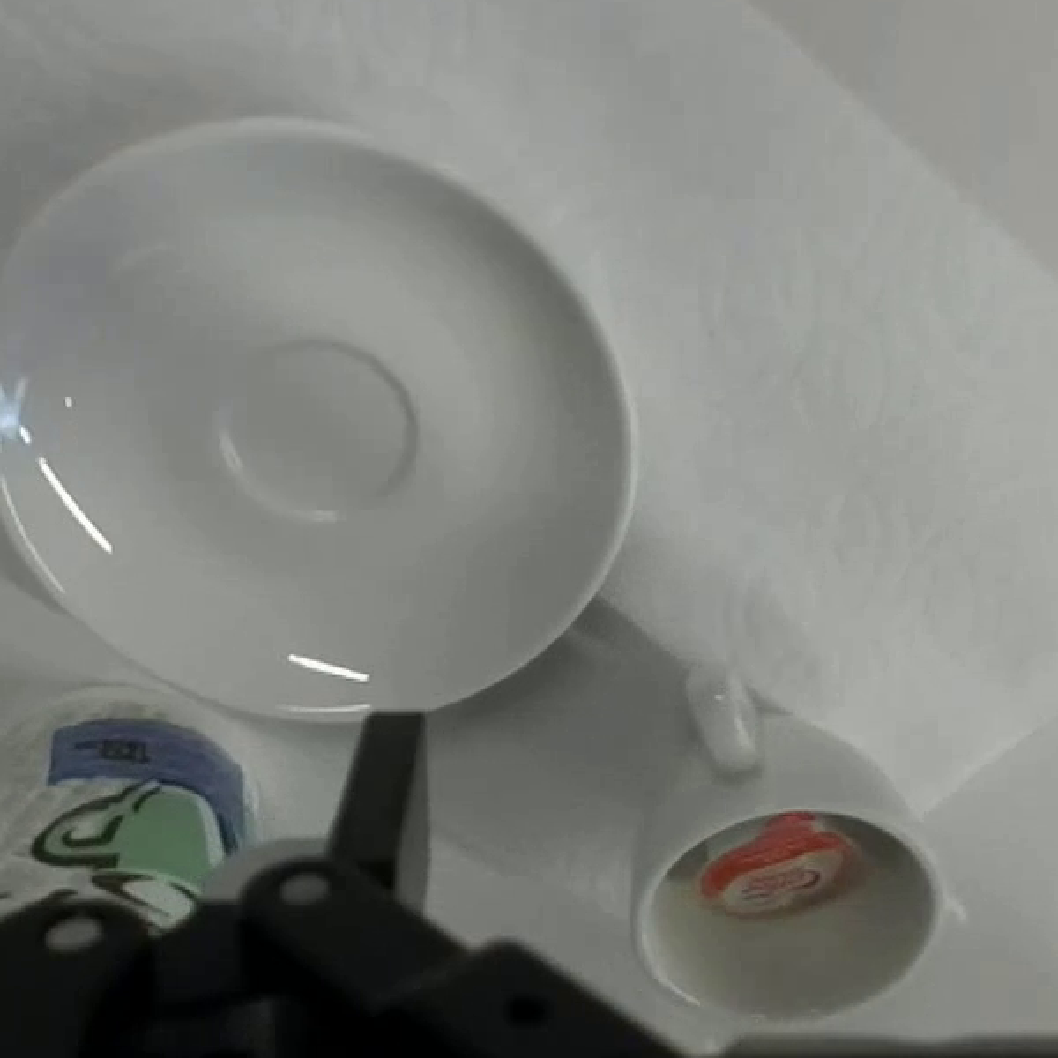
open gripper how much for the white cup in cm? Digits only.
6.0
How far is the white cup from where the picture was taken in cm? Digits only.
27.5
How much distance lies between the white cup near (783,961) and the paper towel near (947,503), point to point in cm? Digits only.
10.2
